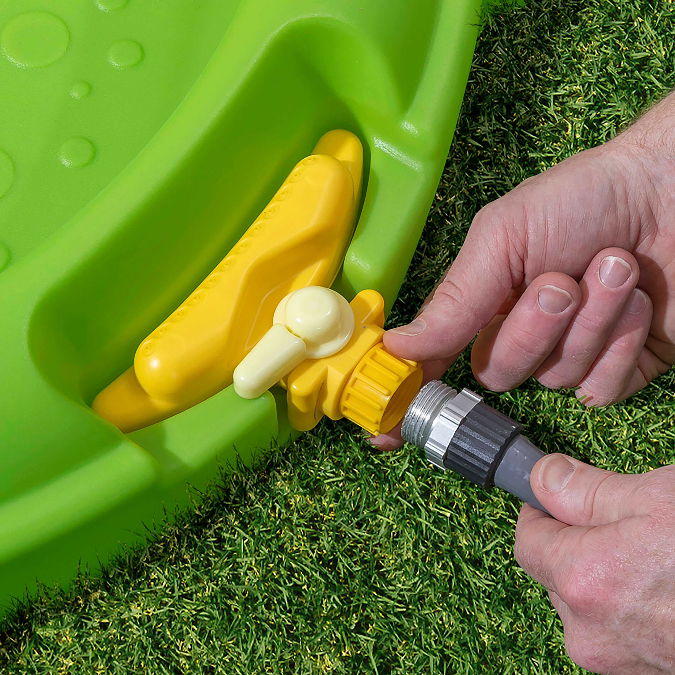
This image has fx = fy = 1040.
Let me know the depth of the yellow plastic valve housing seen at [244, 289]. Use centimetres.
45 centimetres

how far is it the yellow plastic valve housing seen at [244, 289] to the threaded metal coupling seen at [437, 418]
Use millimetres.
100 millimetres

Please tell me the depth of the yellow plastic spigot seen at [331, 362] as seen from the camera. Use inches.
18 inches

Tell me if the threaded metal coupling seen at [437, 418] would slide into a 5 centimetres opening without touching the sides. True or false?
True

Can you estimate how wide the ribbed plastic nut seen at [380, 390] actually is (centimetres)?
3 centimetres

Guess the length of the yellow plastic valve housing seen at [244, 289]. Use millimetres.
162 millimetres

